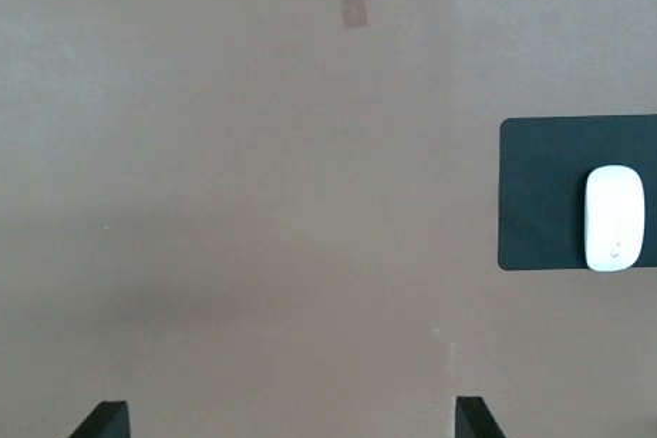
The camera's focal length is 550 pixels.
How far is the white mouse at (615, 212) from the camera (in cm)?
57.6
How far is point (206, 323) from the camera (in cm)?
60.5
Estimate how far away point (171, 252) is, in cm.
59.2
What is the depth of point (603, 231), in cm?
56.0
